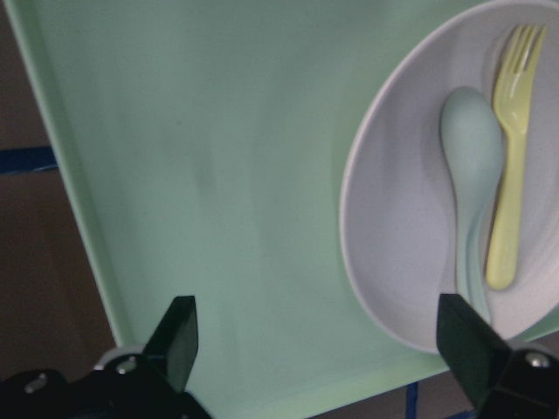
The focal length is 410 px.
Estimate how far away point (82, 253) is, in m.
0.183
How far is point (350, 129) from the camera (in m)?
0.207
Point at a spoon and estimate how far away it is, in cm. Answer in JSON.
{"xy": [470, 130], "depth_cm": 21.1}
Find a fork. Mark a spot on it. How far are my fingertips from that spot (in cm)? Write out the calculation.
Where the fingertips would meet: at (316, 307), depth ≈ 15.9 cm
Fork: at (515, 78), depth ≈ 21.8 cm
Ahead = object depth − fingertip depth = 21.8 − 15.9 = 5.9 cm
Right of the fingertips ≈ 11.1 cm
Down from the fingertips ≈ -10.8 cm
Straight-line distance = √(ahead² + right² + down²) = √(5.9² + 11.1² + (-10.8)²) = 16.6 cm
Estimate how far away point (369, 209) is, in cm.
21.9
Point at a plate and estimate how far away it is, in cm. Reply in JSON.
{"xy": [396, 200], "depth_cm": 22.3}
